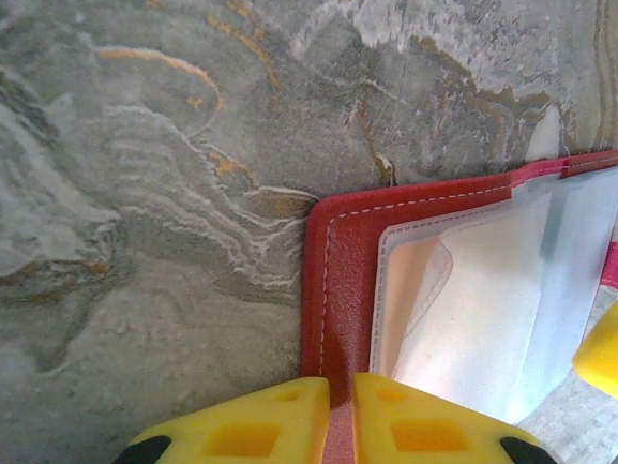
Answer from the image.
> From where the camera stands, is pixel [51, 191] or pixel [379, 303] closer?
It looks like pixel [51, 191] is nearer.
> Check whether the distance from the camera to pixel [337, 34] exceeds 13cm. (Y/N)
N
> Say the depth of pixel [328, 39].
7.0cm.
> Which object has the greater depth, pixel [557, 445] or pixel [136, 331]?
That would be pixel [557, 445].
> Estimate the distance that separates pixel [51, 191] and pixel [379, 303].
Estimated: 6.5cm.
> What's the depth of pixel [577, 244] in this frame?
About 16.2cm.
